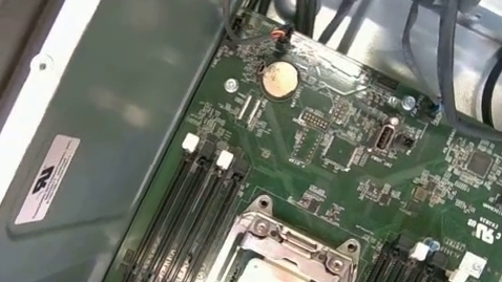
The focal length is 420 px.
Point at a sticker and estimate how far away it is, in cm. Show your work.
Location: (46, 183)
Opposite edges: (27, 222), (68, 137)
Span in the image = √((68 − 27)² + (222 − 137)²) = 94 px
Physical span ≈ 3.0 cm
Depth = focal length × physical span / span in the image = 420 × 3.0 / 94 = 13.4 cm
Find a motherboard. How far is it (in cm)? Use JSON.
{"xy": [314, 202], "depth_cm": 23.6}
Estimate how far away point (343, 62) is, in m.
0.236
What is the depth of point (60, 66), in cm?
9.0
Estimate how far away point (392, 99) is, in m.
0.236
